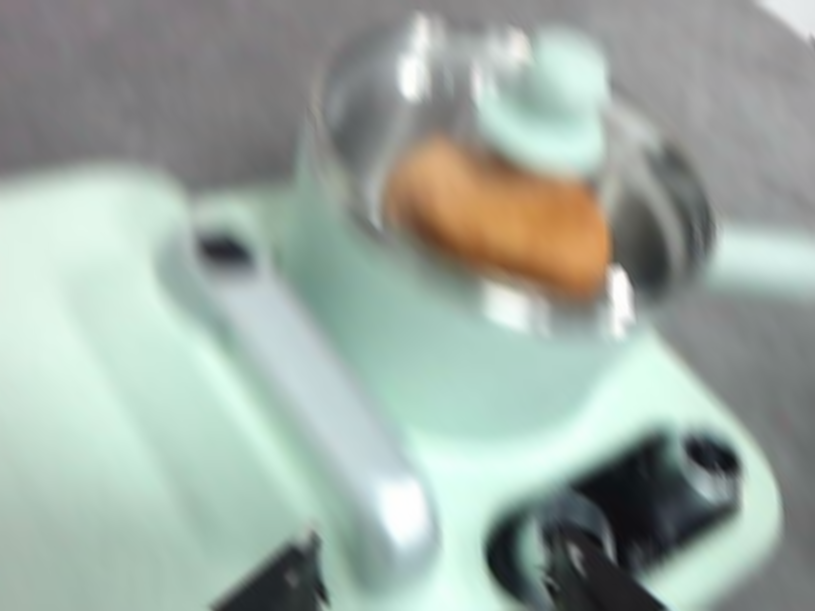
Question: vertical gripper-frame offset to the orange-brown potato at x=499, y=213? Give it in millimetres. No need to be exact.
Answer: Up 23 millimetres.

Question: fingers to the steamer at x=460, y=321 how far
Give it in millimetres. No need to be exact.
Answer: 129 millimetres.

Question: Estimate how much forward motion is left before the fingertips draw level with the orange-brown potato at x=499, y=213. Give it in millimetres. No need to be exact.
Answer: 175 millimetres.

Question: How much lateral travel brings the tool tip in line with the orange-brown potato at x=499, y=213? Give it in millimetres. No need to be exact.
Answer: Right 22 millimetres.

